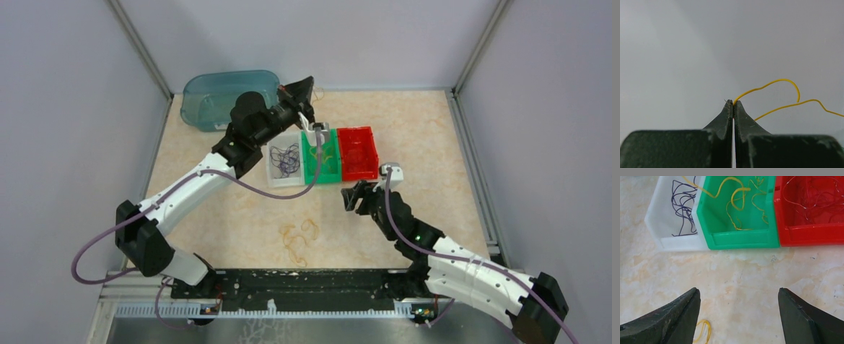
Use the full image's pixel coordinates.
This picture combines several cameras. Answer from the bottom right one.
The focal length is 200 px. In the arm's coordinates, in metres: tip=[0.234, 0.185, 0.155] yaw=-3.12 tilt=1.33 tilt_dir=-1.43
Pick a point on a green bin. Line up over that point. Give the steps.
Green bin: pixel (743, 238)
Going straight down, the gripper lands at: (786, 319)
Offset right in the image ≈ -0.044 m
Offset up in the image ≈ 0.114 m
Image right, in the arm's axes = (cos(yaw), sin(yaw)) = (cos(-3.12), sin(-3.12)) = (-1.000, -0.022)
Image up, in the arm's axes = (-sin(yaw), cos(yaw)) = (0.022, -1.000)
Move = offset right · image right + offset up · image up = -0.044 · (-1.000, -0.022) + 0.114 · (0.022, -1.000) = (0.047, -0.113) m
New position = tip + move = (0.234, 0.185) + (0.047, -0.113) = (0.281, 0.072) m
Distance to move = √(0.047² + (-0.113)²) = 0.122 m
Lined up already (within 0.02 m)? 0.122 ≥ 0.02, so no
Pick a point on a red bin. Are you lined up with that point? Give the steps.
Red bin: pixel (834, 234)
Going straight down, the gripper lands at: (786, 319)
Offset right in the image ≈ 0.078 m
Offset up in the image ≈ 0.089 m
Image right, in the arm's axes = (cos(yaw), sin(yaw)) = (cos(-3.12), sin(-3.12)) = (-1.000, -0.022)
Image up, in the arm's axes = (-sin(yaw), cos(yaw)) = (0.022, -1.000)
Move = offset right · image right + offset up · image up = 0.078 · (-1.000, -0.022) + 0.089 · (0.022, -1.000) = (-0.076, -0.091) m
New position = tip + move = (0.234, 0.185) + (-0.076, -0.091) = (0.158, 0.094) m
Distance to move = √((-0.076)² + (-0.091)²) = 0.119 m
Lined up (within 0.02 m)? 0.119 ≥ 0.02, so no
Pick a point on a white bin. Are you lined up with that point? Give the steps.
White bin: pixel (658, 221)
Going straight down, the gripper lands at: (786, 319)
Offset right in the image ≈ -0.208 m
Offset up in the image ≈ 0.181 m
Image right, in the arm's axes = (cos(yaw), sin(yaw)) = (cos(-3.12), sin(-3.12)) = (-1.000, -0.022)
Image up, in the arm's axes = (-sin(yaw), cos(yaw)) = (0.022, -1.000)
Move = offset right · image right + offset up · image up = -0.208 · (-1.000, -0.022) + 0.181 · (0.022, -1.000) = (0.212, -0.176) m
New position = tip + move = (0.234, 0.185) + (0.212, -0.176) = (0.446, 0.009) m
Distance to move = √(0.212² + (-0.176)²) = 0.276 m
Lined up (within 0.02 m)? 0.276 ≥ 0.02, so no
